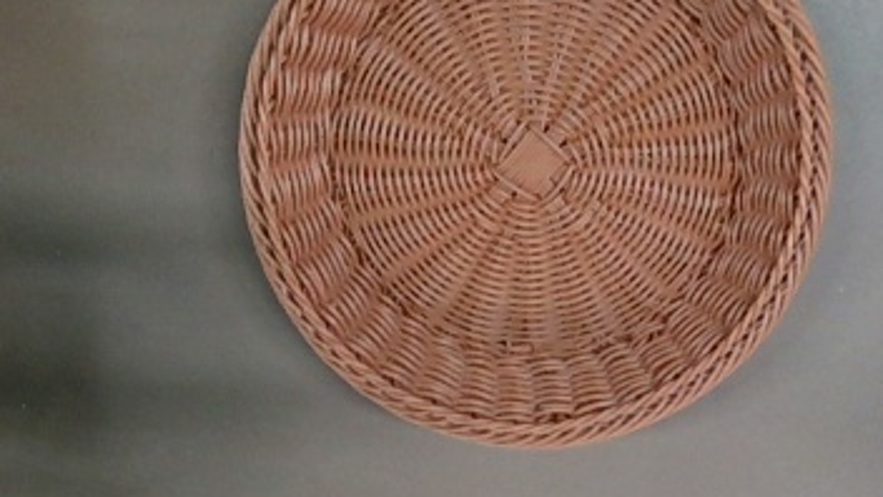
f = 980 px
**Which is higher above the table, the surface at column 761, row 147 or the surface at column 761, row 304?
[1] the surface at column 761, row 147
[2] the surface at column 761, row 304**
2

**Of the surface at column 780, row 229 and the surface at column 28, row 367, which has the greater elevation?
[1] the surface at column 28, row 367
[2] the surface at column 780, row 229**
2

